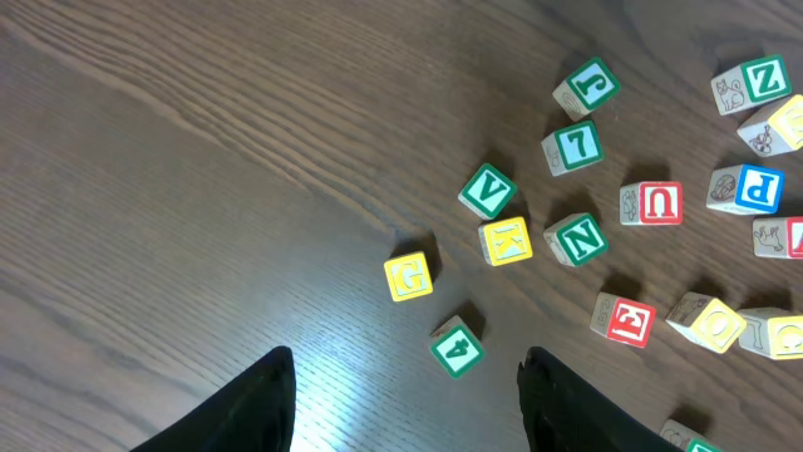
fingertip distance (the green block located at x=489, y=190):
217 mm
fingertips → the yellow cube located at x=405, y=268:
200 mm
the yellow block located at x=718, y=327 left/right of gripper:
right
